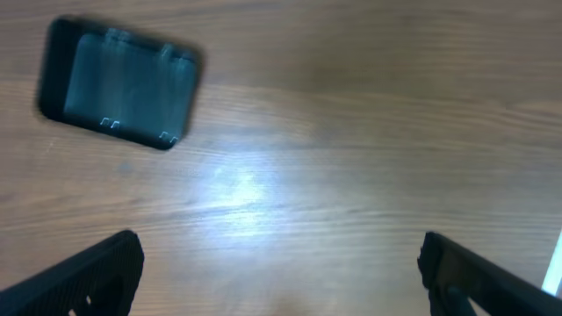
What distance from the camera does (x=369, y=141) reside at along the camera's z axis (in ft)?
1.34

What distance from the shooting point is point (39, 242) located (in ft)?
1.34

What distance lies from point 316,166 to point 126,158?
10.59 inches

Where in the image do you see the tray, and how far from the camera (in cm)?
[118,83], 39.2 cm

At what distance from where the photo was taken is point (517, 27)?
0.40 metres

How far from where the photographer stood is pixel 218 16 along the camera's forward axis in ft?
1.28

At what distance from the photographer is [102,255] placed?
0.265ft

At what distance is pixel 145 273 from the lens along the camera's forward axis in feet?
1.37

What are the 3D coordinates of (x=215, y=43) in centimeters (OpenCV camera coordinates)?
(-8.8, -16.1, 39.3)

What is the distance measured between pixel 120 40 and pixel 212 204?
256mm

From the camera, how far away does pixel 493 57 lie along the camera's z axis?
40.4 cm

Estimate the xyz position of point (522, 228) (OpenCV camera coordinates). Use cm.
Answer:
(36.2, 10.2, 42.6)

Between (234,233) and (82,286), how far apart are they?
351 millimetres

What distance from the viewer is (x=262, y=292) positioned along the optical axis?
424 millimetres

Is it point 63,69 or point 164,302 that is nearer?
point 63,69

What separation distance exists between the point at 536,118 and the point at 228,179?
45.3 cm
